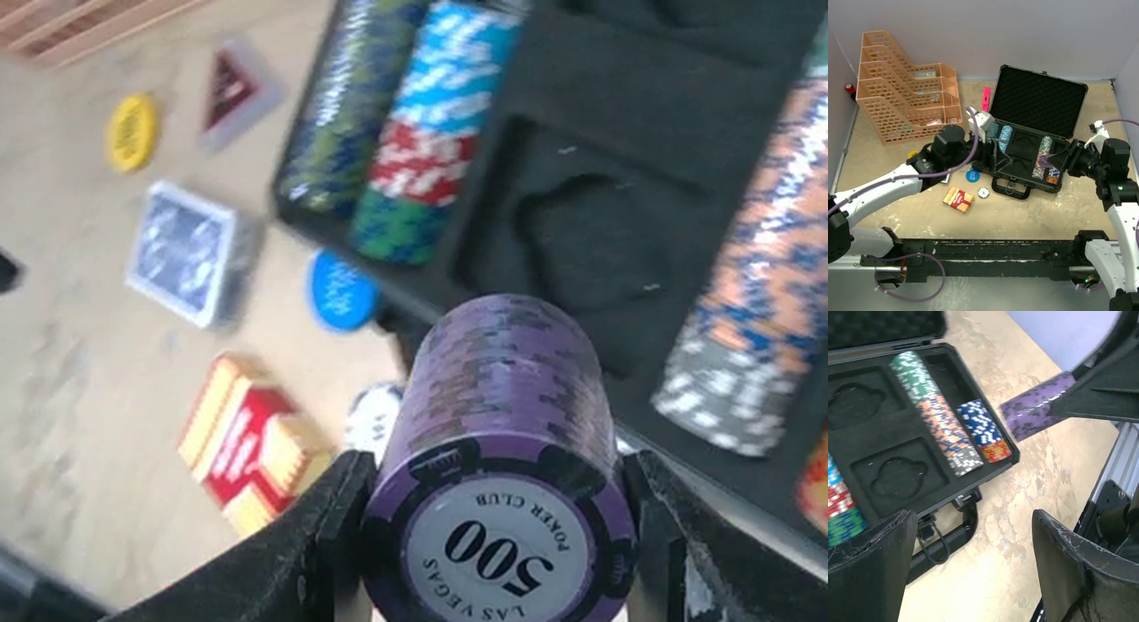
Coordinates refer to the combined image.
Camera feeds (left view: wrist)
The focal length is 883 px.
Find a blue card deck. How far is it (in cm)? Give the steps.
Pixel: (182, 250)
Edge pixels: (174, 312), (209, 199)
Size in pixels = √((209 − 174)² + (312 − 199)²) = 118 px
Actual size ≈ 6.9 cm
Depth = focal length × actual size ÷ size in pixels = 883 × 6.9 ÷ 118 = 51.6 cm
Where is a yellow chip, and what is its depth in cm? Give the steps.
Pixel: (134, 128)
Edge pixels: (134, 93), (134, 171)
Size in pixels = 171 − 93 = 78 px
Actual size ≈ 5.2 cm
Depth = focal length × actual size ÷ size in pixels = 883 × 5.2 ÷ 78 = 58.9 cm
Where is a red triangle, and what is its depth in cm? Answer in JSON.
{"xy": [235, 91], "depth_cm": 50.1}
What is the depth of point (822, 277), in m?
0.243
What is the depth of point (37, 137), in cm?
66.5
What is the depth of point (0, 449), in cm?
67.4
